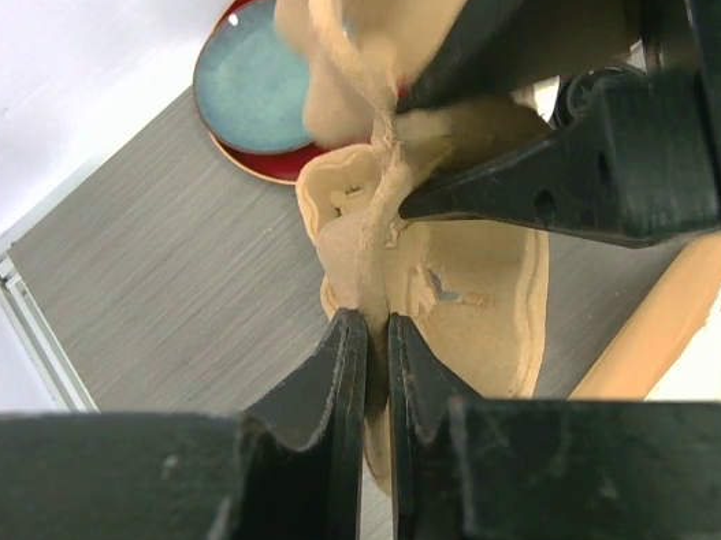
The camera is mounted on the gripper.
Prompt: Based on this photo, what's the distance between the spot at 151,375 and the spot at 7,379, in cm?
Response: 18.3cm.

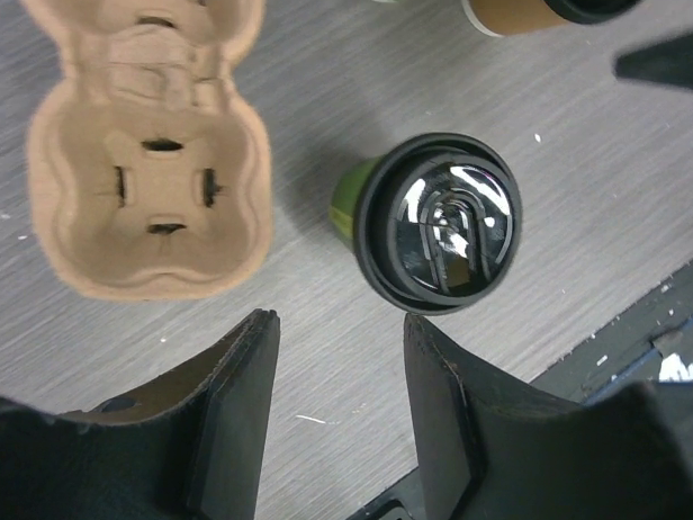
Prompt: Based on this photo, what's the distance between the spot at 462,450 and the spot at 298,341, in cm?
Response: 25.5cm.

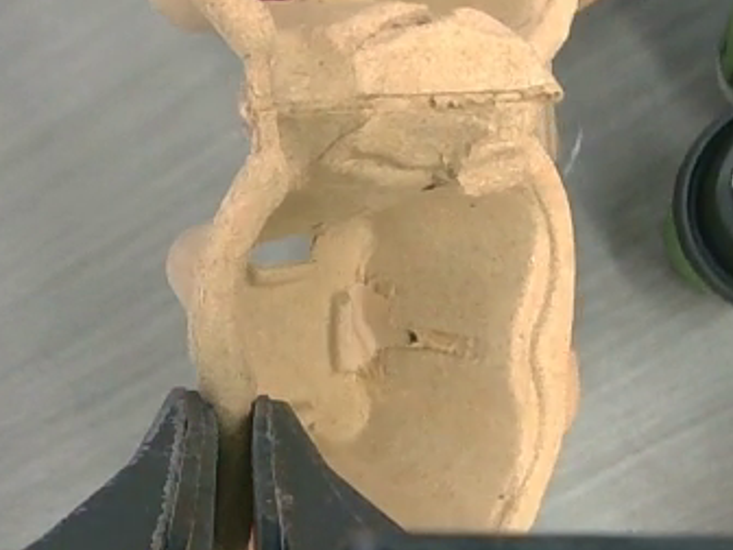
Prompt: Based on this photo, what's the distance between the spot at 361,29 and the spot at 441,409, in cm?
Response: 9.8cm.

